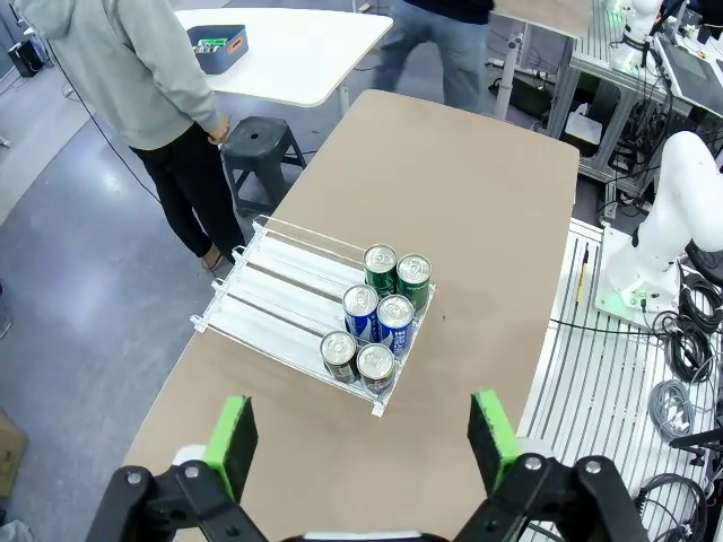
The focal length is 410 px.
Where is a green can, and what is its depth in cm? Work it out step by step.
Location: (412, 268)
Opposite edges: (397, 285), (428, 285)
Apparent size = 428 − 397 = 31 px
True size ≈ 4.7 cm
Distance from the camera = focal length × true size ÷ apparent size = 410 × 4.7 ÷ 31 = 62.2 cm
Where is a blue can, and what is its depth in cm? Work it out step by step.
Location: (359, 299)
Opposite edges: (346, 314), (376, 314)
Apparent size = 376 − 346 = 30 px
True size ≈ 4.3 cm
Distance from the camera = focal length × true size ÷ apparent size = 410 × 4.3 ÷ 30 = 58.8 cm
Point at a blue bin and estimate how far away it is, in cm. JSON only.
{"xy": [215, 62], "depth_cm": 113.7}
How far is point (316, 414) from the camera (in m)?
0.636
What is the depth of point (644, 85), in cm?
129.1
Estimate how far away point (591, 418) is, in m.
0.716
